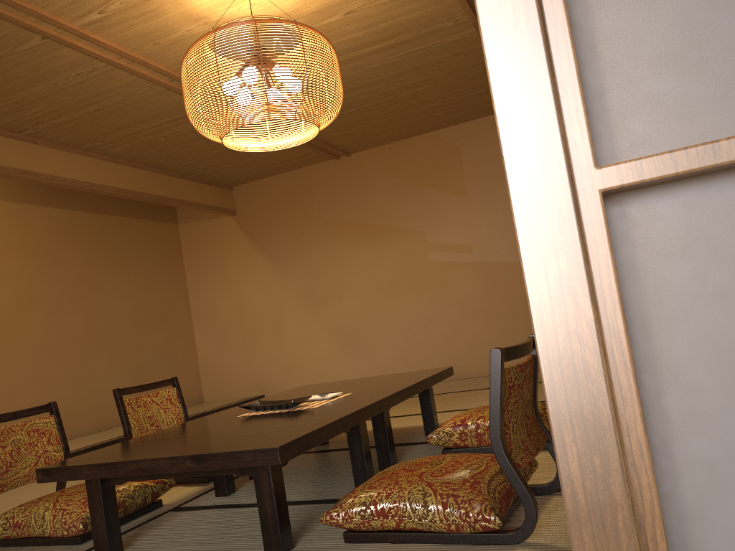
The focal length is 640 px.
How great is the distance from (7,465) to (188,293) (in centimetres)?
481

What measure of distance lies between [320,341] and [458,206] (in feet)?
6.79

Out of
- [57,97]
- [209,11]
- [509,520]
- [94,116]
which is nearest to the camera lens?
[509,520]

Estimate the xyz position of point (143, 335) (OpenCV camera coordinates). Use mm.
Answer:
(-2382, 503, 6779)

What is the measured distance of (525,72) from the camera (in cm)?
26

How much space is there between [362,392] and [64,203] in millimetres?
4395

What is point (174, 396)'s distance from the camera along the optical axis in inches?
154

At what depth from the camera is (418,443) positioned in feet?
11.2

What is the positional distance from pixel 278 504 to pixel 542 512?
2.71 ft

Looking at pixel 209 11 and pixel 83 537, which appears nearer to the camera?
pixel 83 537

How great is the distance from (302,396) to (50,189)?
4.02 meters

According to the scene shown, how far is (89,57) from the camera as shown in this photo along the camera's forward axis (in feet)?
12.4

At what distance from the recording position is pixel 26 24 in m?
3.27

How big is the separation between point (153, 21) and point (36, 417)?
11.9 feet

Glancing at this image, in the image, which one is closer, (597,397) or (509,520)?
(597,397)

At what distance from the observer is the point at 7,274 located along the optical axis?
5.41 metres

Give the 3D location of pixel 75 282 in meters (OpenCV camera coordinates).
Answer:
(-2.78, -0.06, 6.06)

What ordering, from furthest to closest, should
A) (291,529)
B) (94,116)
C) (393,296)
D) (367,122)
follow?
(393,296) > (367,122) > (94,116) > (291,529)

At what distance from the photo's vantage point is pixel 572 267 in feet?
0.82

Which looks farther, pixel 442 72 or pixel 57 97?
pixel 442 72

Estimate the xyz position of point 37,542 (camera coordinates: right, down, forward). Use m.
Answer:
(-1.33, 1.03, 2.57)

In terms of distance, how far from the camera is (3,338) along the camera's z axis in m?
5.28

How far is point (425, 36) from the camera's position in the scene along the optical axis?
4223mm
